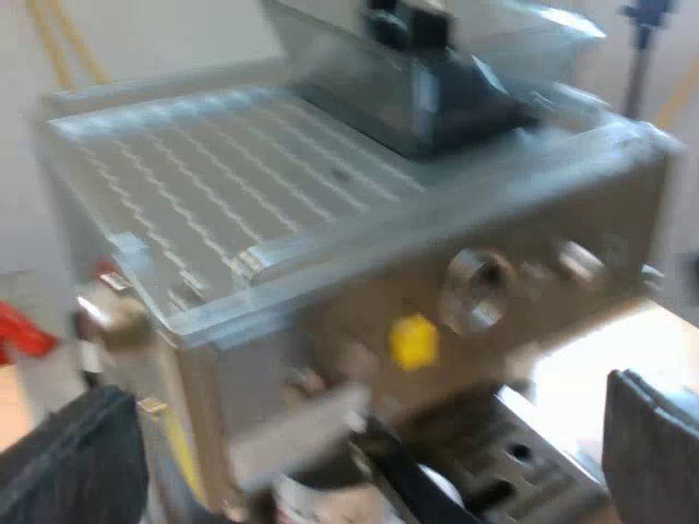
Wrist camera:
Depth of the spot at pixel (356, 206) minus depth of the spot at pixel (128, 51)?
-52.1 centimetres.
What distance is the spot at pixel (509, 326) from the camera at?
36.0 centimetres.
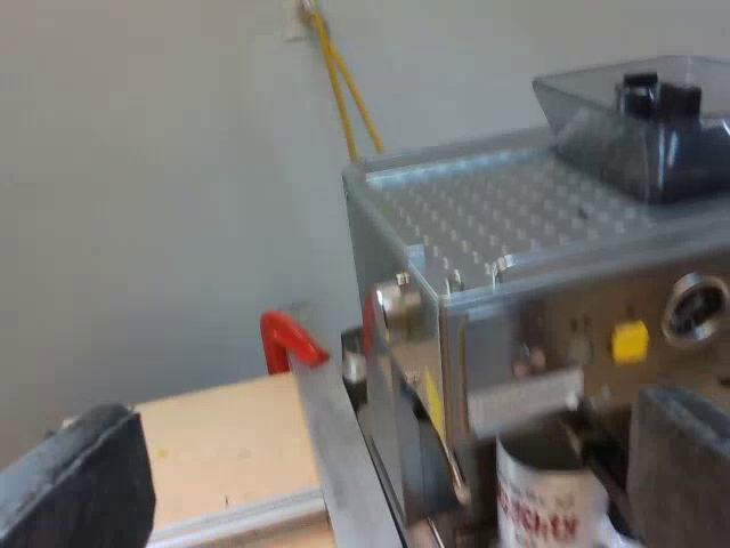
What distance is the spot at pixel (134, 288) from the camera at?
93.5 centimetres.
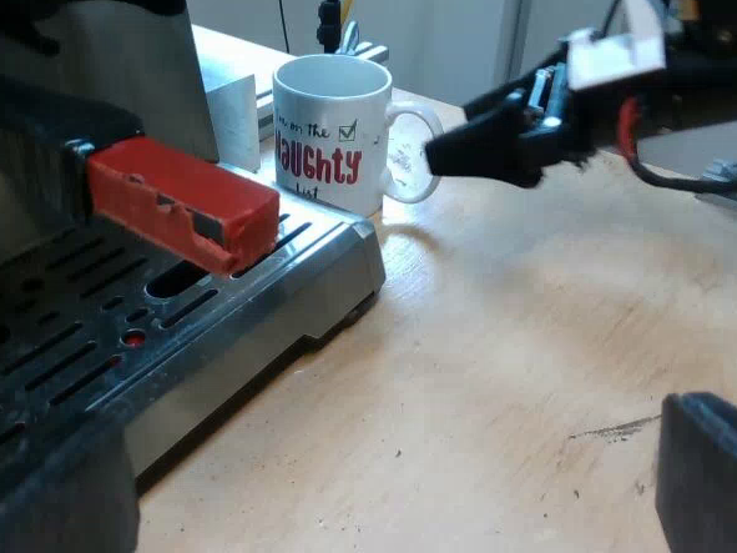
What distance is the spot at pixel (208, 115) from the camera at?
48.1 centimetres.
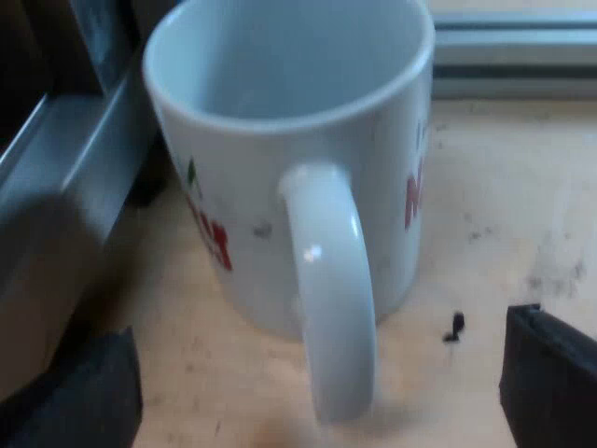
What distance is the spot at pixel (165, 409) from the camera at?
19.4 centimetres.
